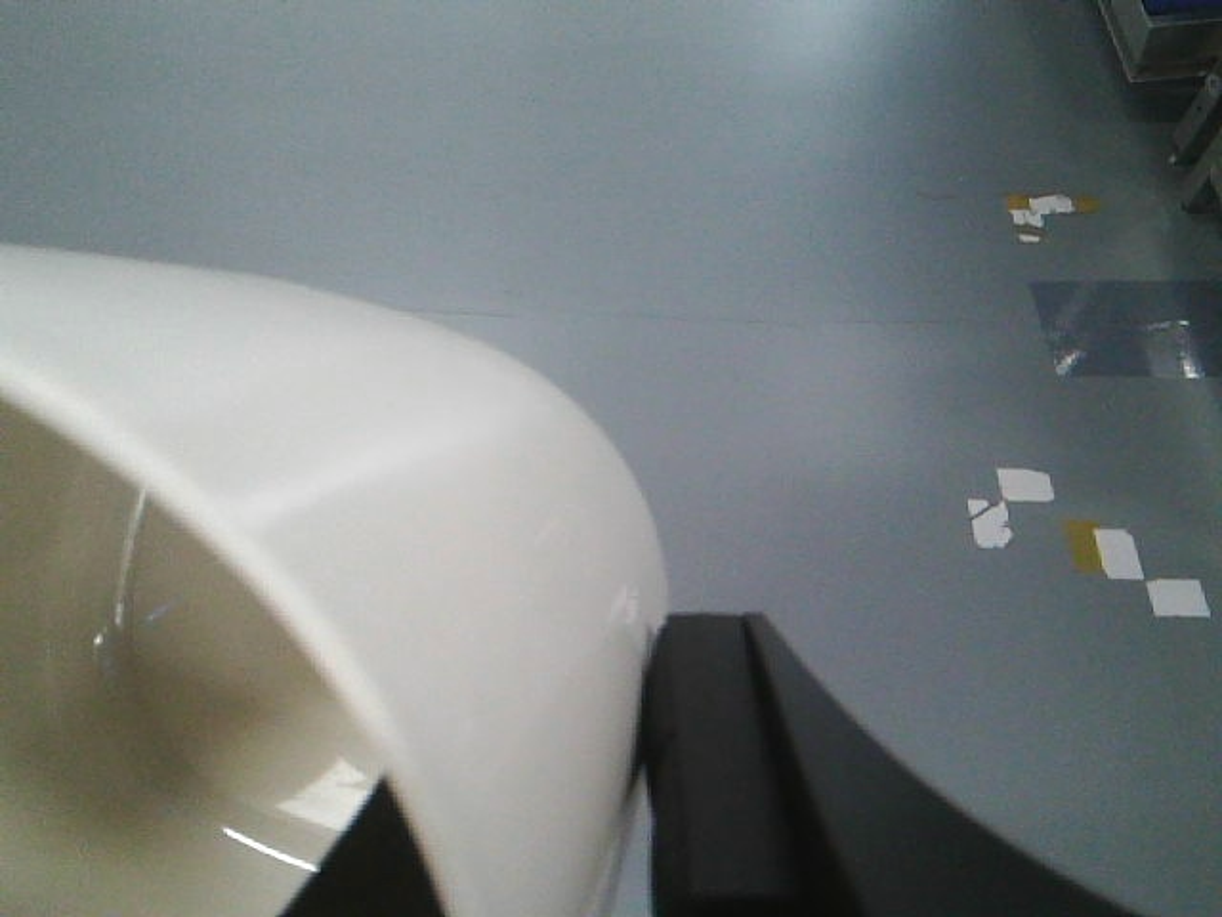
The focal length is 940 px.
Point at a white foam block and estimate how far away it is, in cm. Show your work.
Position in the image: (1173, 597)
Edges: (1150, 598), (1205, 598)
Size in pixels = 1205 − 1150 = 55 px
Physical size ≈ 6.8 cm
Distance = focal length × physical size ÷ size in pixels = 940 × 6.8 ÷ 55 = 116.2 cm
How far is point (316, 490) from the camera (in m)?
0.076
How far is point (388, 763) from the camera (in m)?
0.068
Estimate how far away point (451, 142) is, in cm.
161.0
